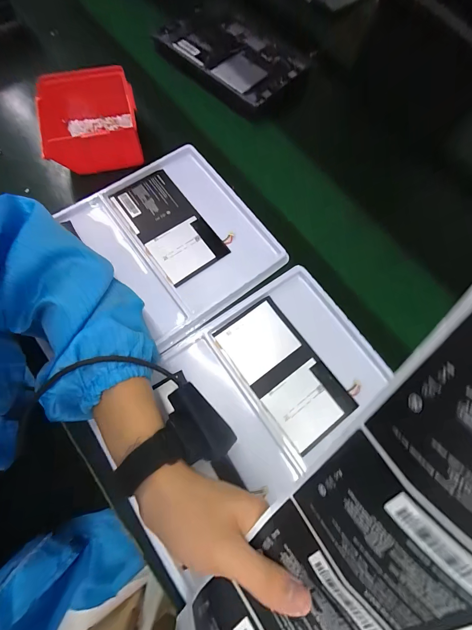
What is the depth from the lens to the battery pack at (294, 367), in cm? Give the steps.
Opposite edges: (241, 314), (329, 432)
Physical size parallel to the image plane ≈ 17.9 cm
Size in the image = √((329 − 241)² + (432 − 314)²) = 147 px
Focal length ≈ 270 px
Depth = focal length × physical size ÷ size in the image = 270 × 17.9 ÷ 147 = 32.9 cm
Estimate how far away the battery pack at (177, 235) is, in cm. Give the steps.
Opposite edges: (137, 180), (203, 270)
Physical size parallel to the image plane ≈ 15.9 cm
Size in the image = √((203 − 137)² + (270 − 180)²) = 112 px
Depth = focal length × physical size ÷ size in the image = 270 × 15.9 ÷ 112 = 38.3 cm
